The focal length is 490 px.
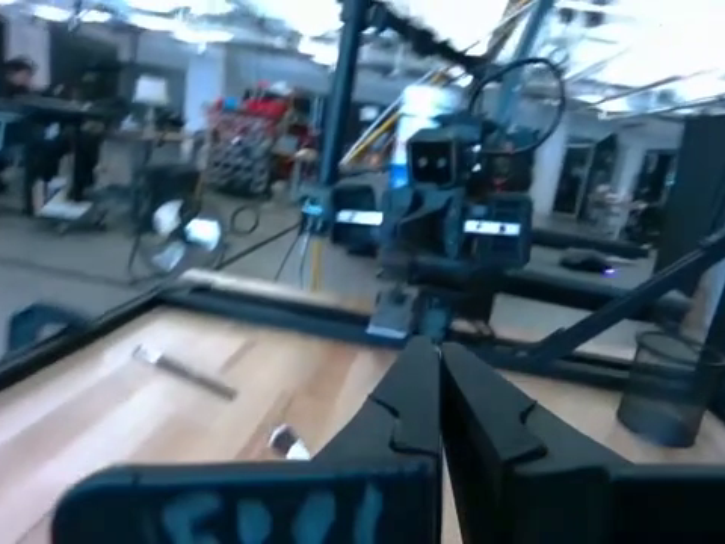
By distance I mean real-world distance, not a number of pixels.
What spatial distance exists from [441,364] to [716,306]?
24.69 inches

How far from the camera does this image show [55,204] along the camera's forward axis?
3.926 m

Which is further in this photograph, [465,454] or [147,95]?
[147,95]

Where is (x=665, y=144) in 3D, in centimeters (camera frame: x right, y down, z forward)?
(253.3, -106.8, 389.2)

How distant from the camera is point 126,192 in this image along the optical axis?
4.279 metres

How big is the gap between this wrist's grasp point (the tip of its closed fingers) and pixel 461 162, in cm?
37.1

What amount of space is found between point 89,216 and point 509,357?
4.059m

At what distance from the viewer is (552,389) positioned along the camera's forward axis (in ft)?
1.894

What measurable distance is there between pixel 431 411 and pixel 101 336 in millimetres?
570

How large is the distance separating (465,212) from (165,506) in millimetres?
417

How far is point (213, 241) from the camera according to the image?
3.156 metres

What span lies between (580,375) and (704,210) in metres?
3.374

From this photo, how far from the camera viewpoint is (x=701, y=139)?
3.329 meters

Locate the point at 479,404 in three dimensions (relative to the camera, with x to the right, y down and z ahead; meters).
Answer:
(0.018, 0.021, 0.074)

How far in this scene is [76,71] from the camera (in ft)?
12.584

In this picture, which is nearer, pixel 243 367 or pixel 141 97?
pixel 243 367

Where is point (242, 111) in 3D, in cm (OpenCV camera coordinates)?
(-111.0, -150.4, 467.2)

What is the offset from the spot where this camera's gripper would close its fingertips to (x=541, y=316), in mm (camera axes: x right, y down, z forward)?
(323, 65, 798)

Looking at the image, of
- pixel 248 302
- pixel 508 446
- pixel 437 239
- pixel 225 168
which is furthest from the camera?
pixel 225 168

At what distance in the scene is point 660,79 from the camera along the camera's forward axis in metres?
3.972

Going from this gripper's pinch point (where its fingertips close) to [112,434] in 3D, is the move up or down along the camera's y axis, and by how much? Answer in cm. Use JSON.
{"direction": "down", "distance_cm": 10.9}

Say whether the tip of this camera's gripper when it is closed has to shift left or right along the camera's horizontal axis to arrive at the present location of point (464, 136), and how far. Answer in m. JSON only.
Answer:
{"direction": "right", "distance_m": 0.080}

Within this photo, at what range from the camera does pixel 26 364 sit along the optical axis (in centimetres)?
46.5

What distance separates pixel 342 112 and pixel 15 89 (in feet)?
13.379

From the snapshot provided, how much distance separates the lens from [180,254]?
3.089 m

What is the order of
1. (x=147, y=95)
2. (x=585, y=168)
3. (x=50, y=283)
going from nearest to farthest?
(x=50, y=283)
(x=585, y=168)
(x=147, y=95)

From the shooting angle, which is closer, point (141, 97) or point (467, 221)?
point (467, 221)
